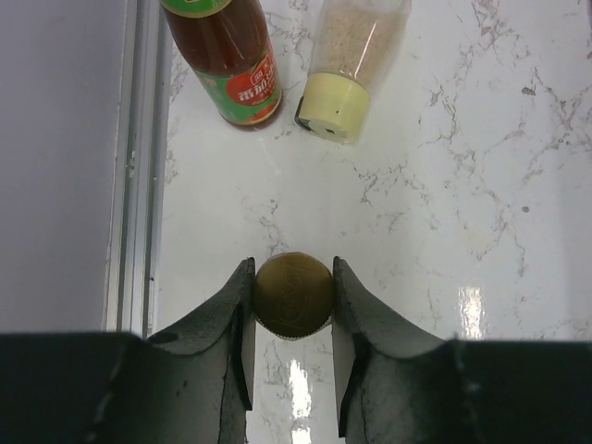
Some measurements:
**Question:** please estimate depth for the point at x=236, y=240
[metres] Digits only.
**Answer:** 0.281

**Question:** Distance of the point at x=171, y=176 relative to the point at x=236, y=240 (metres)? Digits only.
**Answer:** 0.076

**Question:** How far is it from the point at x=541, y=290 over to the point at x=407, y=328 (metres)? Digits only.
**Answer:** 0.236

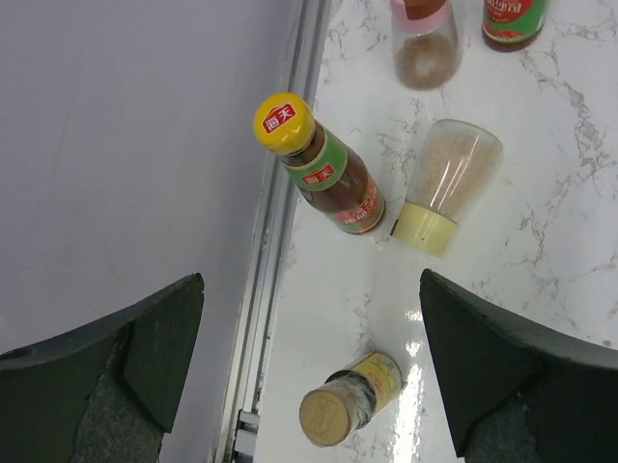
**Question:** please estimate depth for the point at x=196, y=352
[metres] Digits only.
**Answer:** 0.376

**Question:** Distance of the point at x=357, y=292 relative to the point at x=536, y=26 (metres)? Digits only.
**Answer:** 0.287

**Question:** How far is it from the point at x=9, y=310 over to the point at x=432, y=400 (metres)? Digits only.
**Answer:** 0.312

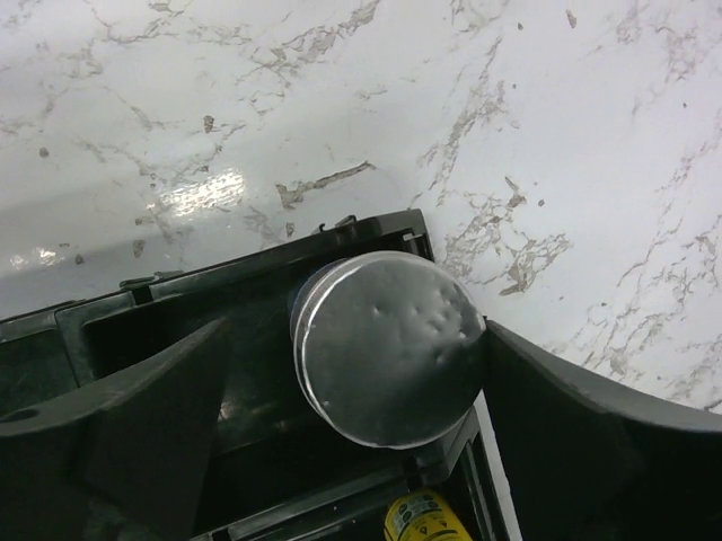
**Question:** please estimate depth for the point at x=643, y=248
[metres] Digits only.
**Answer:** 0.311

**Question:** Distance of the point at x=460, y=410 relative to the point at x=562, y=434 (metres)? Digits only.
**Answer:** 0.046

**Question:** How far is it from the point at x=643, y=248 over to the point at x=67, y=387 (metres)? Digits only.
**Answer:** 0.387

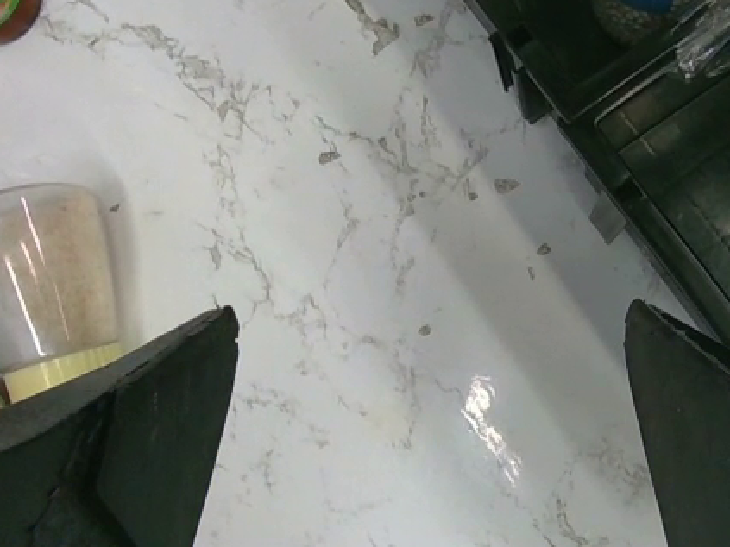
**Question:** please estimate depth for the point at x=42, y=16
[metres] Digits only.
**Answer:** 0.375

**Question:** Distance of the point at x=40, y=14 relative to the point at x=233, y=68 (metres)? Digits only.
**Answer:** 0.120

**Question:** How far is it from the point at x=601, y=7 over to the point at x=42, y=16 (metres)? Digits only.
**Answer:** 0.294

